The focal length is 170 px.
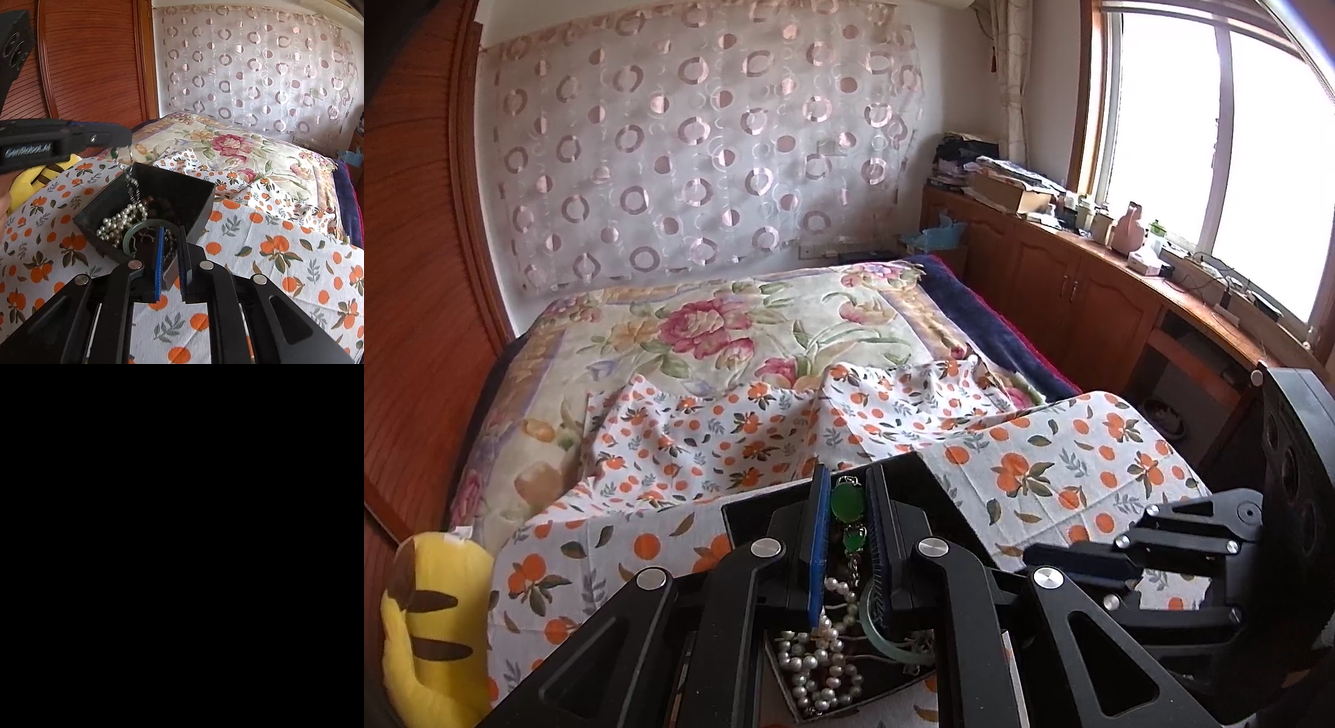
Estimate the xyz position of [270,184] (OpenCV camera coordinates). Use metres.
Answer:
(0.306, 0.005, 0.539)

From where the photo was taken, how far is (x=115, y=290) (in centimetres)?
5.7

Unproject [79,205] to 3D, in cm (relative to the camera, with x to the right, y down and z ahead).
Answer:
(-17.9, 4.0, 26.2)

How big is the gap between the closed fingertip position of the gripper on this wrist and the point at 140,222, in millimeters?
92

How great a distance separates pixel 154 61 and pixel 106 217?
227.6 cm

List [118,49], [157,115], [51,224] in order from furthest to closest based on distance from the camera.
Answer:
[157,115], [118,49], [51,224]

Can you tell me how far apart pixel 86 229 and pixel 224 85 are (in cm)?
200.0

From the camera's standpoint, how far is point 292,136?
162.3 centimetres

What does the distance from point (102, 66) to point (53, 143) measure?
105.3 centimetres

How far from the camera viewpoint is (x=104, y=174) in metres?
0.33

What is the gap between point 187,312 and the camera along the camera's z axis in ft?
0.45

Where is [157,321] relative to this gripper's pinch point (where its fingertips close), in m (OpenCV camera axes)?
(-0.014, 0.098, 0.002)

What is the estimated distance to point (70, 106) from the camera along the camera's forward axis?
703 mm

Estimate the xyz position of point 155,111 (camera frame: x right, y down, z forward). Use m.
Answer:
(-0.346, -0.943, 2.162)

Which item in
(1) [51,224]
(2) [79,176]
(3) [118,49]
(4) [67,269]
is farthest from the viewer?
(3) [118,49]

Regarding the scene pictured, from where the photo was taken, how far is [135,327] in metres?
0.12

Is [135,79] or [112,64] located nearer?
[112,64]

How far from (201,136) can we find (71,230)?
102.1cm

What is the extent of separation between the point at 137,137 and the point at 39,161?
0.95 meters

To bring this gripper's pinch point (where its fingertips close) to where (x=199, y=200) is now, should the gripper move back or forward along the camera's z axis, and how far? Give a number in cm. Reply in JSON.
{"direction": "forward", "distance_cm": 9.3}

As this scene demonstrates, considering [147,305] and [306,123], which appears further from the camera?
[306,123]

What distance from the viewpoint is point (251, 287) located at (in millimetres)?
64

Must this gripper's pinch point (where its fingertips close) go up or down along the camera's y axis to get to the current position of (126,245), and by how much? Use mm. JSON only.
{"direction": "down", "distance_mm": 28}

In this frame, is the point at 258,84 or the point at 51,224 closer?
the point at 51,224

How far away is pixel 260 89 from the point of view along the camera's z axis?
5.016 ft

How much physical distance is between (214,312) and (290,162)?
1.04 m

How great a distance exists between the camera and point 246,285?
6.8 centimetres
